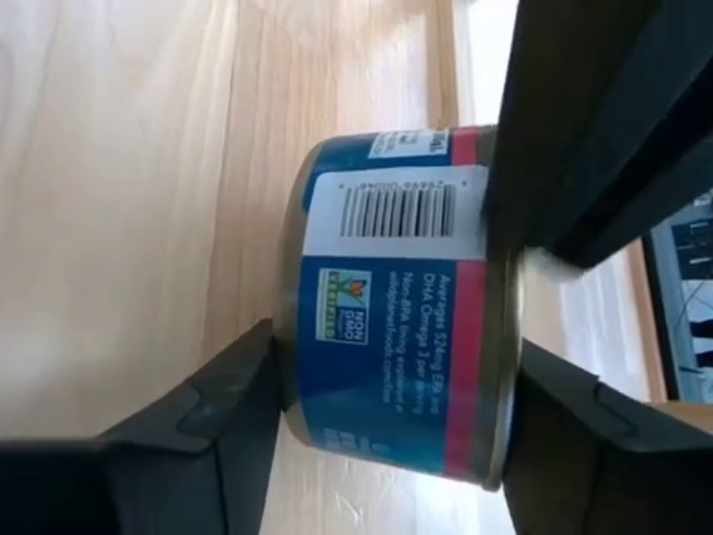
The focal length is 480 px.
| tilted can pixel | column 401, row 303 |
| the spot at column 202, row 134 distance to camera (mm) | 130 |
